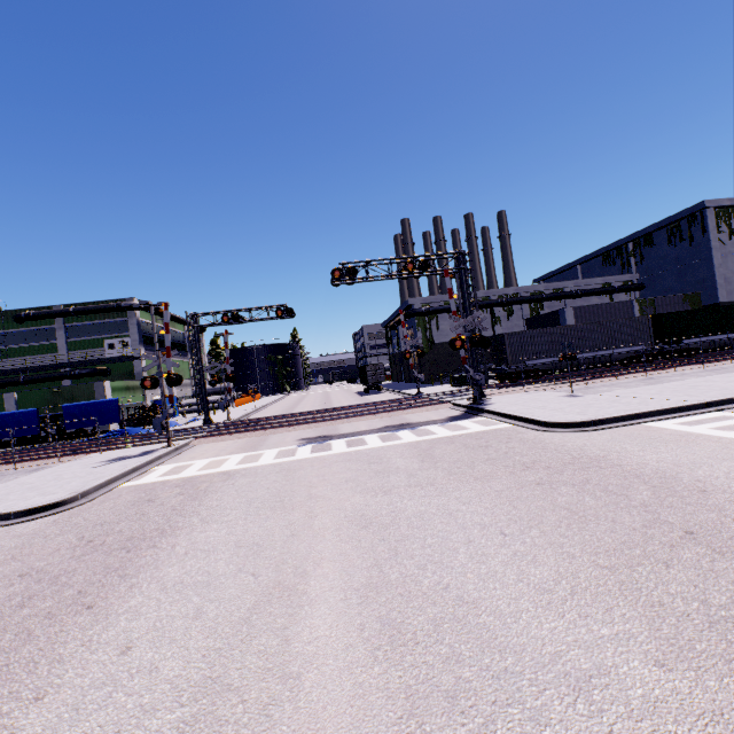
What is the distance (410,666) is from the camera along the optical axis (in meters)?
3.50

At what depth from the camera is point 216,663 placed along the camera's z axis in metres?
3.87

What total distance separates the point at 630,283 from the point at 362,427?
4828 cm

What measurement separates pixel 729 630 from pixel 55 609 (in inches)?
323

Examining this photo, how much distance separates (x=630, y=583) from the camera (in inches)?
168

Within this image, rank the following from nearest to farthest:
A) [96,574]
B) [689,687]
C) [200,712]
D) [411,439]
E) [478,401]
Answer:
1. [689,687]
2. [200,712]
3. [96,574]
4. [411,439]
5. [478,401]

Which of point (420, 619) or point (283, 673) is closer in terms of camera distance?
point (283, 673)

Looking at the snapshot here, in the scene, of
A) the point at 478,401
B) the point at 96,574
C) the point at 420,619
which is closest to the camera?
the point at 420,619

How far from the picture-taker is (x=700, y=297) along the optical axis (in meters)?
40.8

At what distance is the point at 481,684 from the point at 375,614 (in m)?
1.43

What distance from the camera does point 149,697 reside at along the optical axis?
3533 millimetres

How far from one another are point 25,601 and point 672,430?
15014 mm

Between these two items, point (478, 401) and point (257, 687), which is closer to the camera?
point (257, 687)

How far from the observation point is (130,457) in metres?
17.4

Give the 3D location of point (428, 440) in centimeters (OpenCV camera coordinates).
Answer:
(226, 272, 1351)

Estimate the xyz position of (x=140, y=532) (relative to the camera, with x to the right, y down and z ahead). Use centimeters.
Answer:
(-493, 361, 798)

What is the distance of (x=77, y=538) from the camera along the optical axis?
8141 mm

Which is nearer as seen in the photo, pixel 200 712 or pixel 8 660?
pixel 200 712

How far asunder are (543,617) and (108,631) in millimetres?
5255

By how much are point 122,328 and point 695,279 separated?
218 feet

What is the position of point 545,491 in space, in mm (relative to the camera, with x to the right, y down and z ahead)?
(3561, 2485, 7328)

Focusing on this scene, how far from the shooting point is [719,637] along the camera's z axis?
3.38 metres

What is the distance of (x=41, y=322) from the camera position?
42938 millimetres
